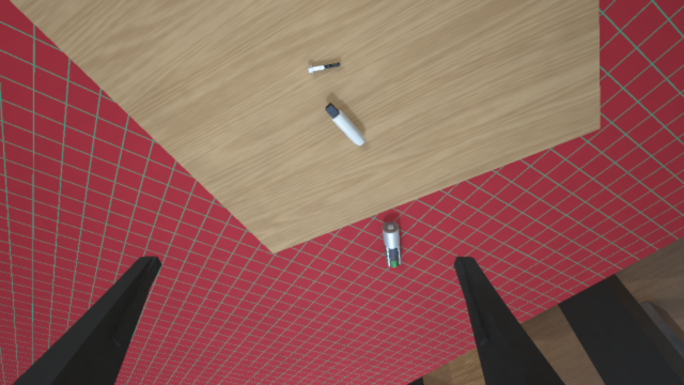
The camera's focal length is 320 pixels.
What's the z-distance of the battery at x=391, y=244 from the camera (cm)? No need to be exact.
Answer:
41 cm
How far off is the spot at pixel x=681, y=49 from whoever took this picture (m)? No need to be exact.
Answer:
0.28 m
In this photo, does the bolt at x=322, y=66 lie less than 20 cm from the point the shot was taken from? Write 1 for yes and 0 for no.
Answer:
0
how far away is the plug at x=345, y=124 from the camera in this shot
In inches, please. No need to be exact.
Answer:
12 in
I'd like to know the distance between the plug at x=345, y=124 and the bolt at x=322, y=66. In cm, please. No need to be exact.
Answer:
6 cm
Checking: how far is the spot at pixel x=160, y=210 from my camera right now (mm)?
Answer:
396 mm
